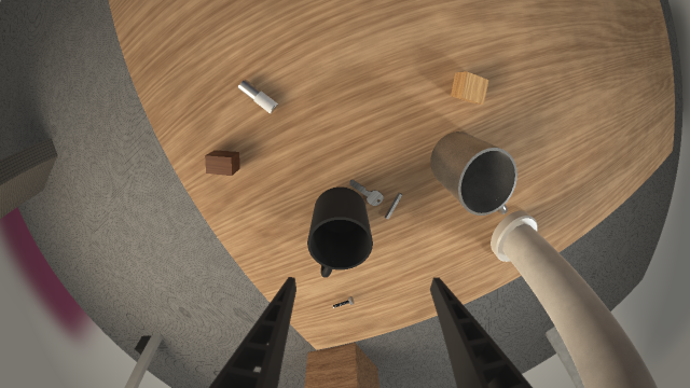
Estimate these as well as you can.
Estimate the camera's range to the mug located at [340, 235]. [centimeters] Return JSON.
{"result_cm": 32.6}

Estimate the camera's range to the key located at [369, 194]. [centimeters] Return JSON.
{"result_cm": 31.1}

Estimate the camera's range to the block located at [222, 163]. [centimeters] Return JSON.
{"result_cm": 26.7}

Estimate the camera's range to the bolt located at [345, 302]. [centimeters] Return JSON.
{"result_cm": 38.3}

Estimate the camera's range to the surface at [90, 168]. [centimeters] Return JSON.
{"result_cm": 109.3}

